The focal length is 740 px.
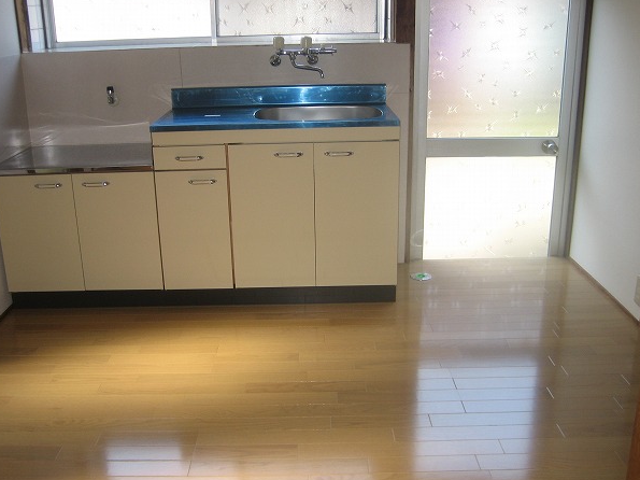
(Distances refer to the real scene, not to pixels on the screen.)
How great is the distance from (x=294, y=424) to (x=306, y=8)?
2.30 metres

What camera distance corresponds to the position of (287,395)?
2913 mm

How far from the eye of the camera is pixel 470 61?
4.03 meters

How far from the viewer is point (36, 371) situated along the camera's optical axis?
3145mm

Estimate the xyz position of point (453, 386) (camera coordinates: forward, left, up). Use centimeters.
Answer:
(296, -53, -59)

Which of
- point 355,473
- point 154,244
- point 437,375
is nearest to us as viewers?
point 355,473

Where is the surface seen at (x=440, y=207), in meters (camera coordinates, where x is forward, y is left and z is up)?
(4.28, -0.69, 0.19)

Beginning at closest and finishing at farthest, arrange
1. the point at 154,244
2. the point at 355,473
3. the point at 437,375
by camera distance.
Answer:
the point at 355,473, the point at 437,375, the point at 154,244

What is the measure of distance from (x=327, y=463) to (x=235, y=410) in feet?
1.60

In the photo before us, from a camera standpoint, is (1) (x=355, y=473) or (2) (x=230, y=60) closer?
(1) (x=355, y=473)

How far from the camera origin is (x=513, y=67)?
404cm

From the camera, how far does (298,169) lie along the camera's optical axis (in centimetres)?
353

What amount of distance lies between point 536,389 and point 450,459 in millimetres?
617

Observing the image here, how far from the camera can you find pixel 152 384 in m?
3.01

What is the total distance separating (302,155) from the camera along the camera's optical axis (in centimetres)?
351

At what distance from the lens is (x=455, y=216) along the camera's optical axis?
430 centimetres

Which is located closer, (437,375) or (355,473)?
(355,473)

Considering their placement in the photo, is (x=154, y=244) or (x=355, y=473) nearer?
(x=355, y=473)

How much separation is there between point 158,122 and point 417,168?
58.1 inches

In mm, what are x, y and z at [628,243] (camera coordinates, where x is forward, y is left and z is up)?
(3604, -1496, -18)

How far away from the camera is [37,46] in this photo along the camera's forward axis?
398 centimetres

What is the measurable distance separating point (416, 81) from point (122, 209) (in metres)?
1.71

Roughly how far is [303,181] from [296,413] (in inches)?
47.6
